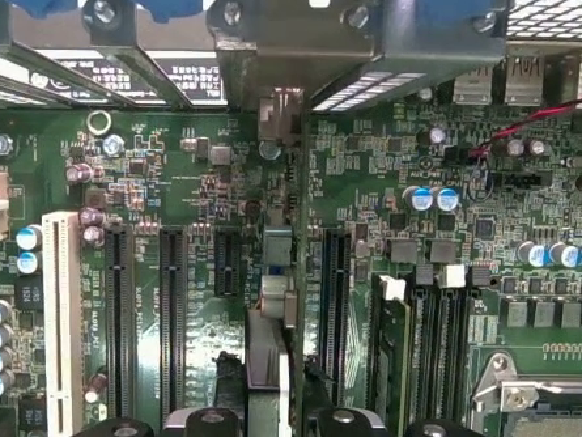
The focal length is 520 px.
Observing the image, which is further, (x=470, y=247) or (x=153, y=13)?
(x=470, y=247)

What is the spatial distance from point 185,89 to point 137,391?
4.75 inches

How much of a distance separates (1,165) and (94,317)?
0.221 feet

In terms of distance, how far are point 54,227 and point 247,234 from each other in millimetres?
71

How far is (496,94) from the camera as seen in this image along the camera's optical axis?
7.36 inches

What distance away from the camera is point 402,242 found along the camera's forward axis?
199 millimetres

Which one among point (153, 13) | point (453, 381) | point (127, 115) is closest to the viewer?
point (153, 13)

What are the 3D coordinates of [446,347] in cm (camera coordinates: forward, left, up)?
(20.7, -6.0, -5.0)

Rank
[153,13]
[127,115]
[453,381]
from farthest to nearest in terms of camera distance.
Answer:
[453,381] > [127,115] > [153,13]

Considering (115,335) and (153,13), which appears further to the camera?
(115,335)

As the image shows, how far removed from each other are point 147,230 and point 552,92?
15.3cm

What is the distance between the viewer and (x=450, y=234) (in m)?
0.204

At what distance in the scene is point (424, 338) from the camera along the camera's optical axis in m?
0.206

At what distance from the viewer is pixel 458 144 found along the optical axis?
20.0 centimetres

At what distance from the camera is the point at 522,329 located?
211 mm

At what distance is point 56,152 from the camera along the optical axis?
0.608ft

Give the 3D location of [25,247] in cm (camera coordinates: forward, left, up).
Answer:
(18.1, 9.8, -1.1)

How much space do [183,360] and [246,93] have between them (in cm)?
10.9

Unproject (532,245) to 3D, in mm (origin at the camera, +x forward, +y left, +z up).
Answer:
(204, -91, -10)

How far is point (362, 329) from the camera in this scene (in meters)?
0.204

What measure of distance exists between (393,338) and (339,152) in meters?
0.071

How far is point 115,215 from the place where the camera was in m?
0.190
